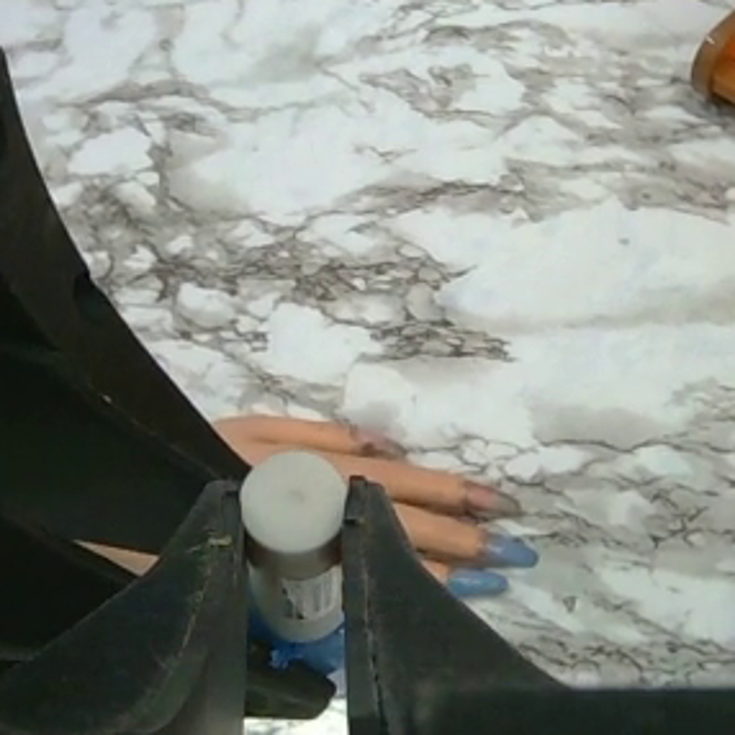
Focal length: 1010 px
1. Which side of the white cap at [289, 502] is the midpoint between the nails at [502, 556] and the white cap at [289, 502], right or left?
[A] left [B] right
B
2. If the nails at [502, 556] were pushed to the right in the image, would it end up nearer the photo's centre?
[A] no [B] yes
A
3. If the nails at [502, 556] and the white cap at [289, 502] swapped places, would the nails at [502, 556] end up farther from the camera than it is now?
[A] yes [B] no
B
4. Would the nails at [502, 556] lead if the nails at [502, 556] and the white cap at [289, 502] got reeled in toward the camera together?
[A] no [B] yes
A
